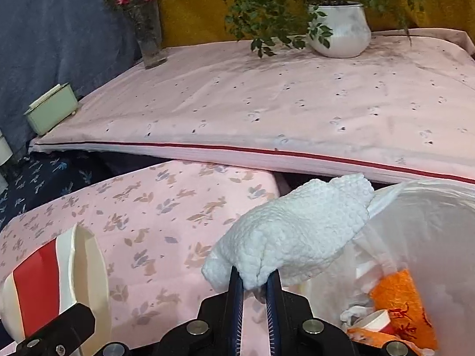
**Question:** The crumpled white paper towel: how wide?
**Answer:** 0.045 m

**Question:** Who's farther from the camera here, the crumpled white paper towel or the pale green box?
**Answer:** The pale green box

